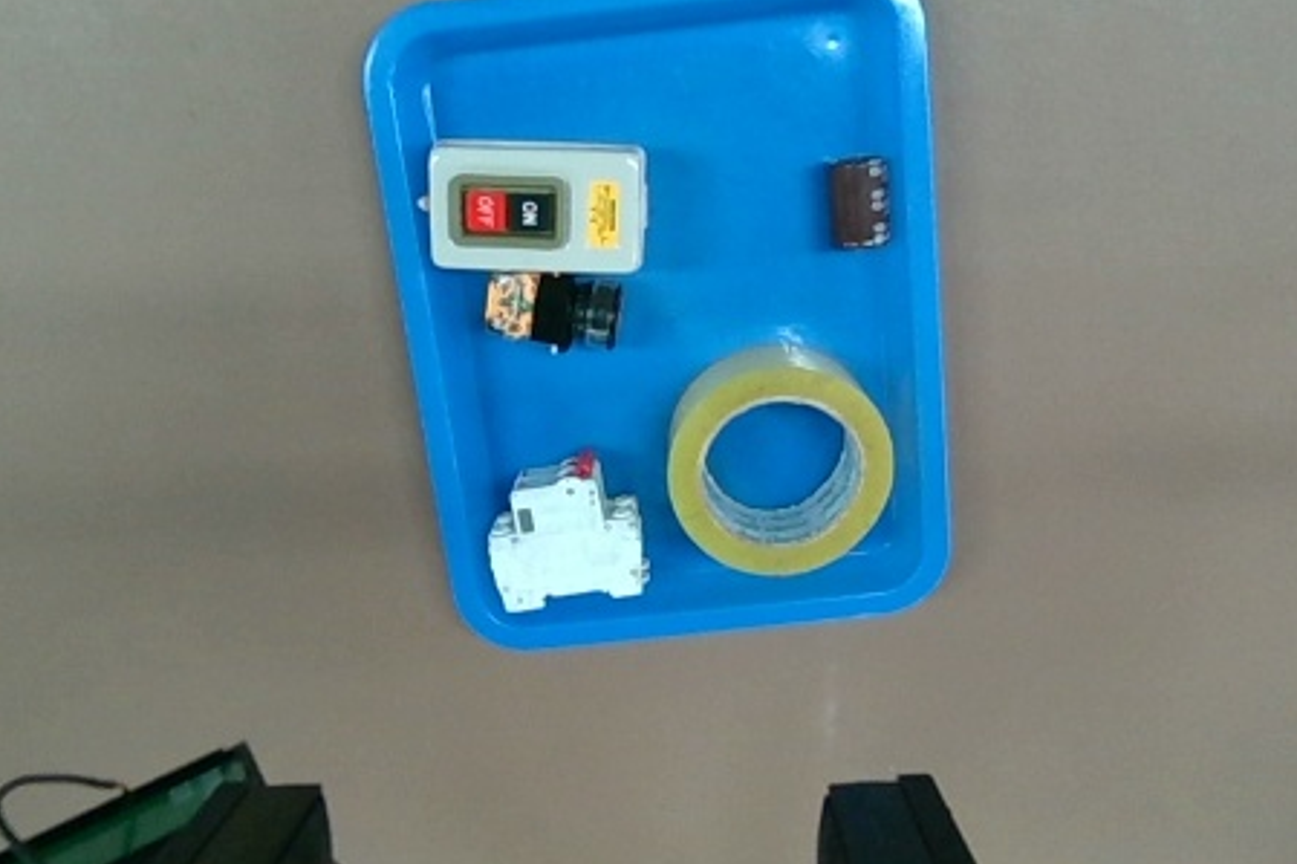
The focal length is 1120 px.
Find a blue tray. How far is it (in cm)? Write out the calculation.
Position in the image: (749, 73)
Edge pixels: (407, 333), (936, 275)
Size in pixels = √((936 - 407)² + (333 - 275)²) = 532 px
True size ≈ 26.2 cm
Distance = focal length × true size / size in pixels = 1120 × 26.2 / 532 = 55.2 cm
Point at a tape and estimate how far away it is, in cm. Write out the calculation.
Position in the image: (775, 541)
Edge pixels: (781, 345), (781, 573)
Size in pixels = 573 - 345 = 228 px
True size ≈ 11.7 cm
Distance = focal length × true size / size in pixels = 1120 × 11.7 / 228 = 57.5 cm
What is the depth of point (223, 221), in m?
0.573
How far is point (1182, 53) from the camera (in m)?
0.546
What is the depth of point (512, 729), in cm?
65.7
